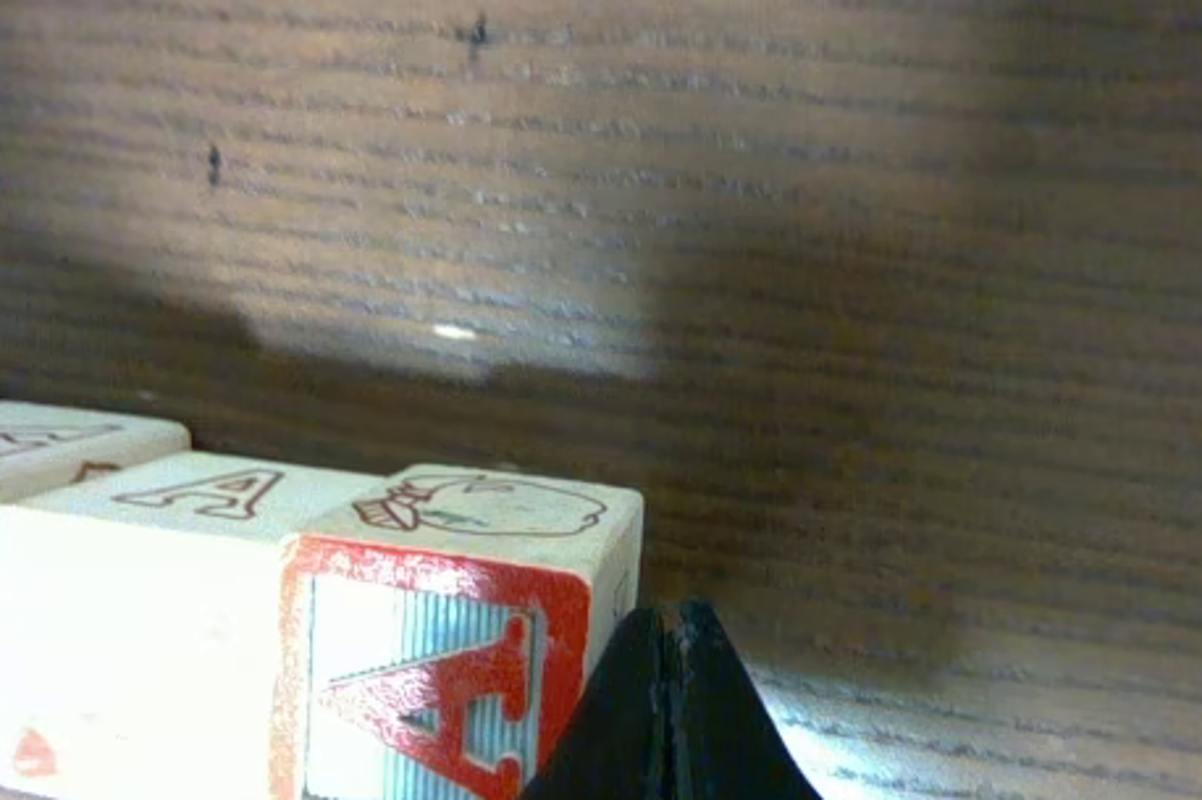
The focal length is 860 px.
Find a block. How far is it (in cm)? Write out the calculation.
Position in the image: (460, 578)
Opposite edges: (280, 644), (592, 666)
Size in the image = sqrt((592 - 280)**2 + (666 - 644)**2) = 313 px
True size ~ 3.0 cm
Distance from the camera = focal length * true size / size in the image = 860 * 3.0 / 313 = 8.2 cm
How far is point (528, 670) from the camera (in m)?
0.08
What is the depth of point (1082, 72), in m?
0.09
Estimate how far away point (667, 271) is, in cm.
10.0
